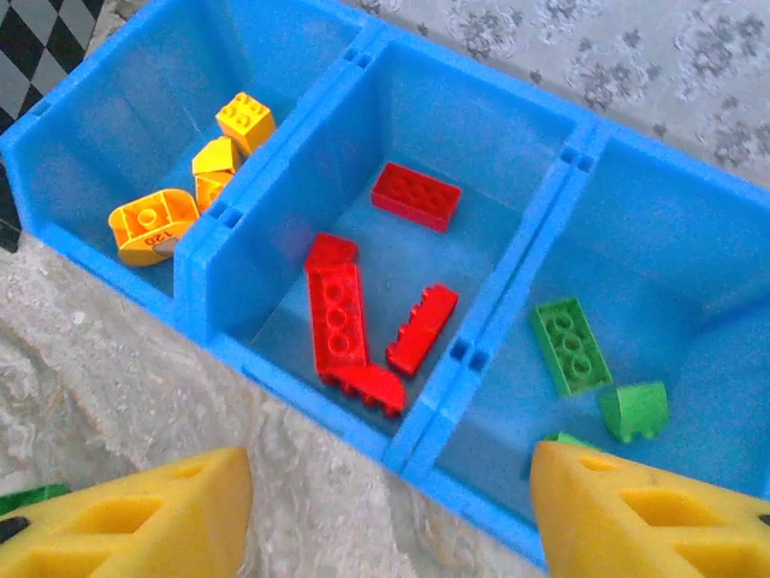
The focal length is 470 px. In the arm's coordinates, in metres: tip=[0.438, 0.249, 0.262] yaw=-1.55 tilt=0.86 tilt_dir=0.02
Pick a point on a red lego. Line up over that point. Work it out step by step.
Red lego: pixel (407, 193)
Going straight down, the gripper lands at: (393, 489)
Offset right in the image: about 0.015 m
Offset up in the image: about 0.213 m
Image right, in the arm's axes = (cos(yaw), sin(yaw)) = (cos(-1.55), sin(-1.55)) = (0.021, -1.000)
Image up, in the arm's axes = (-sin(yaw), cos(yaw)) = (1.000, 0.021)
Move = offset right * image right + offset up * image up = 0.015 * (0.021, -1.000) + 0.213 * (1.000, 0.021) = (0.213, -0.011) m
New position = tip + move = (0.438, 0.249) + (0.213, -0.011) = (0.651, 0.238) m
Length of the move = sqrt(0.213^2 + (-0.011)^2) = 0.213 m
Lined up already (within 0.02 m)? 0.213 >= 0.02, so no
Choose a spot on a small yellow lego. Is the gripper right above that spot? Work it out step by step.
Small yellow lego: pixel (150, 223)
Going straight down, the gripper lands at: (393, 489)
Offset right in the image: about -0.171 m
Offset up in the image: about 0.180 m
Image right, in the arm's axes = (cos(yaw), sin(yaw)) = (cos(-1.55), sin(-1.55)) = (0.021, -1.000)
Image up, in the arm's axes = (-sin(yaw), cos(yaw)) = (1.000, 0.021)
Move = offset right * image right + offset up * image up = -0.171 * (0.021, -1.000) + 0.180 * (1.000, 0.021) = (0.176, 0.175) m
New position = tip + move = (0.438, 0.249) + (0.176, 0.175) = (0.614, 0.424) m
Length of the move = sqrt(0.176^2 + 0.175^2) = 0.248 m
Lined up (within 0.02 m)? 0.248 >= 0.02, so no
